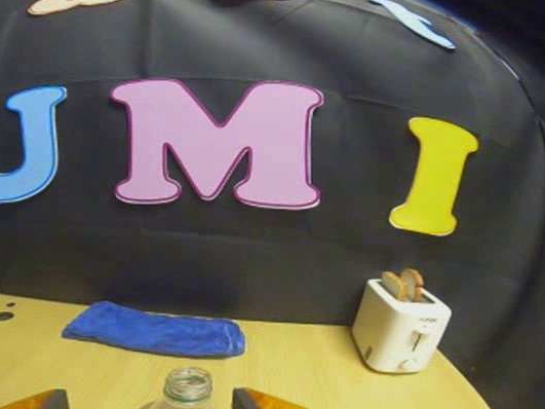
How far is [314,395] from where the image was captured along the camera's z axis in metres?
0.47

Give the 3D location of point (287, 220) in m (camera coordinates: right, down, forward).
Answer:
(0.031, 0.035, 0.697)

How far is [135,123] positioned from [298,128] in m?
0.31

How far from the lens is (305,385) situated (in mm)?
497

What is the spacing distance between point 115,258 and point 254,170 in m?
0.36

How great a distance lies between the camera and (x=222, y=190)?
66.7 centimetres

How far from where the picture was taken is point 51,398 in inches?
3.50

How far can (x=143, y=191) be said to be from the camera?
63.9 centimetres

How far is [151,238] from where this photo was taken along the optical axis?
0.66 metres

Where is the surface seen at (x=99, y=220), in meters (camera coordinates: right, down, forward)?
(-0.353, 0.026, 0.635)

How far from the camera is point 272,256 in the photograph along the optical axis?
0.71 metres

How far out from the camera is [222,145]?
2.131 feet

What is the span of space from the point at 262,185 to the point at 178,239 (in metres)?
0.21

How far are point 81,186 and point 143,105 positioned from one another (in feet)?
0.75

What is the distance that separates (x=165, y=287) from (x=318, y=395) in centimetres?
41.4

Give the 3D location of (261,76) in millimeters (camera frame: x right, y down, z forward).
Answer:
(3, -283, 624)

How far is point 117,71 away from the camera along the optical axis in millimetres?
583

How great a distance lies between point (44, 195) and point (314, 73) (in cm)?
62.6
